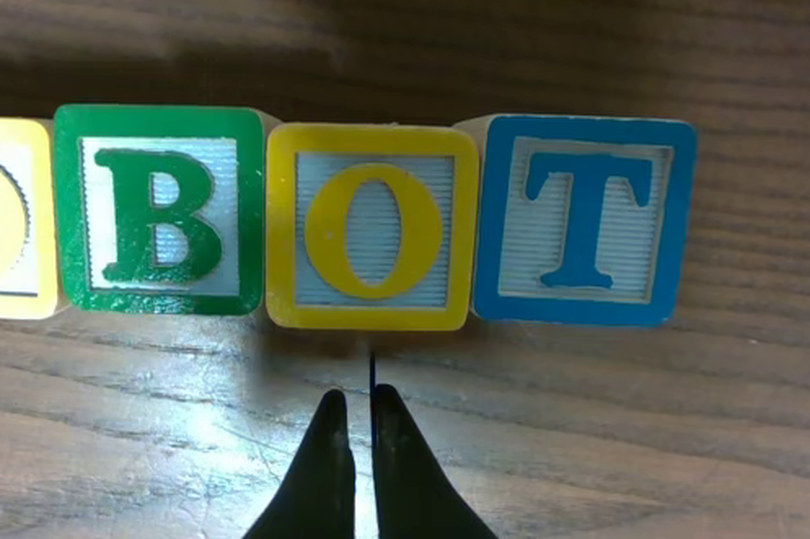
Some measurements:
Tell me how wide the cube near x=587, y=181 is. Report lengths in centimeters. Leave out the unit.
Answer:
2.9
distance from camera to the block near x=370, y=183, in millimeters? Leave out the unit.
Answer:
73
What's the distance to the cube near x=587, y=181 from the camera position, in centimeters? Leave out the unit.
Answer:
7.3
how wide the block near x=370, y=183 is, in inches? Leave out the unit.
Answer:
1.1
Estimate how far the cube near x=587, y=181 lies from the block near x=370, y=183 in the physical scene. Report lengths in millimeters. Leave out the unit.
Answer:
30
